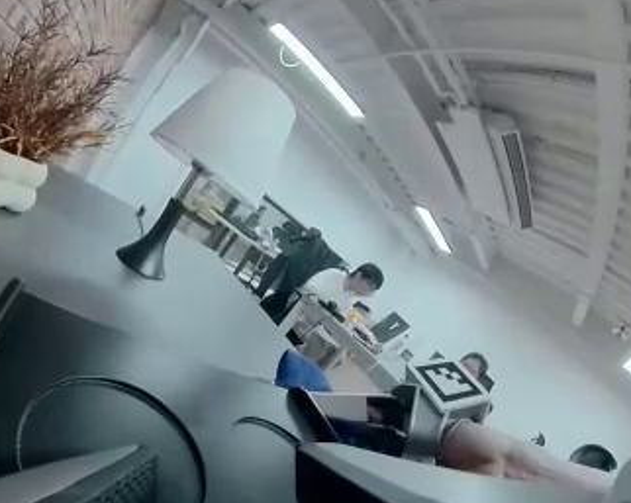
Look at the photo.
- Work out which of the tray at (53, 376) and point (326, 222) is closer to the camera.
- the tray at (53, 376)
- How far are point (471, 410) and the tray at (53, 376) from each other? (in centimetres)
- 32.7 centimetres
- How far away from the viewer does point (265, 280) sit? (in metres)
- 2.386 metres
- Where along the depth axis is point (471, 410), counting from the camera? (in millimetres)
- 256 millimetres
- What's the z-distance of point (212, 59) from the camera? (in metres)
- 3.140 metres
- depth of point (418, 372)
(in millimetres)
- 284 millimetres
